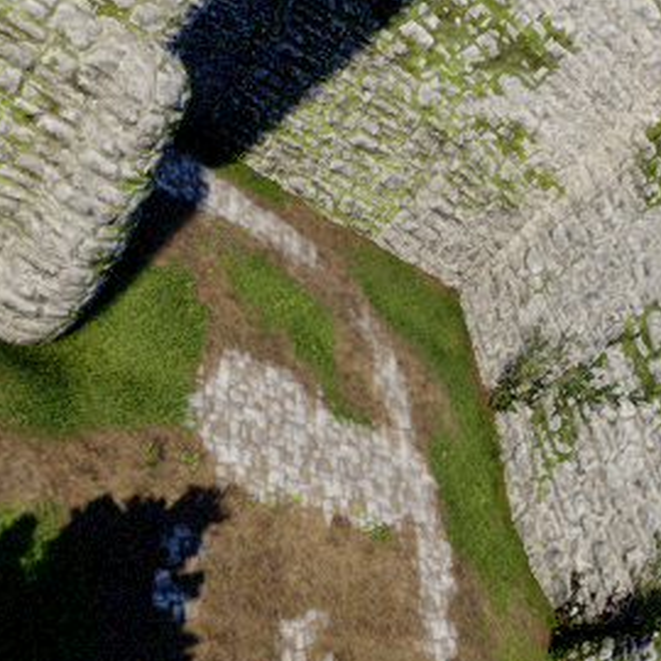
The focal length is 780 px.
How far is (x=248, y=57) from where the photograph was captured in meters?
21.5

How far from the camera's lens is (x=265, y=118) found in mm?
22605

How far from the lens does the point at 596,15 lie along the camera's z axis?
21.9 metres

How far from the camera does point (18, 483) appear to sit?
1370 cm

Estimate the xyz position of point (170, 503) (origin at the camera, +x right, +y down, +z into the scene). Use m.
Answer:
(-2.83, 3.12, 15.45)

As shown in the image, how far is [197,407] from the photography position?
17.0m

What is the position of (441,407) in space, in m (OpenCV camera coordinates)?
(3.37, 2.21, 23.04)

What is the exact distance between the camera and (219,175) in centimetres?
2196

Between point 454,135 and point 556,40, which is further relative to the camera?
point 454,135

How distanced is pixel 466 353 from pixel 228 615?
1370cm

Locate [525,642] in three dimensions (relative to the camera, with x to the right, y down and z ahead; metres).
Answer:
(4.77, 7.45, 19.00)

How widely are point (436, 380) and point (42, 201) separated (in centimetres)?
1316

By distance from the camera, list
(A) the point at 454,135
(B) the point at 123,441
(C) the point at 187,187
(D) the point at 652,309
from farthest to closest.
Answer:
(A) the point at 454,135 → (D) the point at 652,309 → (C) the point at 187,187 → (B) the point at 123,441

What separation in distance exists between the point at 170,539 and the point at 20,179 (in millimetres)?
6787

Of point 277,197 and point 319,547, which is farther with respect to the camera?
point 277,197

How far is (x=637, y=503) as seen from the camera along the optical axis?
20.2m

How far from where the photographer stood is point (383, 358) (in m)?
22.5

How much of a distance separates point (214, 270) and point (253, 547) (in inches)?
264

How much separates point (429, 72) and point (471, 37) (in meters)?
1.61

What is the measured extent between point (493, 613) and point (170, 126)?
44.6 feet

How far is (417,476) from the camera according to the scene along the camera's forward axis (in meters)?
20.6

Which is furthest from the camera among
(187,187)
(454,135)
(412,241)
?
(412,241)
